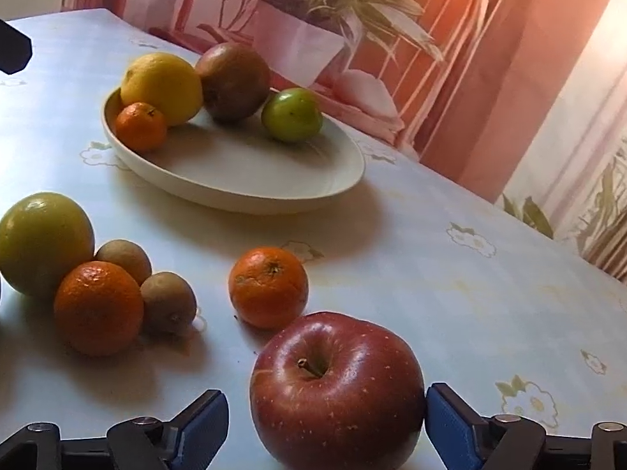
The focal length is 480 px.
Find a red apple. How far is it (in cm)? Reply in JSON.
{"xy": [337, 398], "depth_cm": 12.1}
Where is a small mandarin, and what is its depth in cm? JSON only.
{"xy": [142, 125], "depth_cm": 29.2}
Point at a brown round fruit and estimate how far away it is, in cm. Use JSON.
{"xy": [232, 81], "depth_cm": 35.0}
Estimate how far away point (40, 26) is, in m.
0.469
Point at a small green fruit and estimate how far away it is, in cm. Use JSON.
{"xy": [291, 115], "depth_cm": 36.7}
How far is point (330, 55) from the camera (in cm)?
56.6
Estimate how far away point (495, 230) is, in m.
0.420
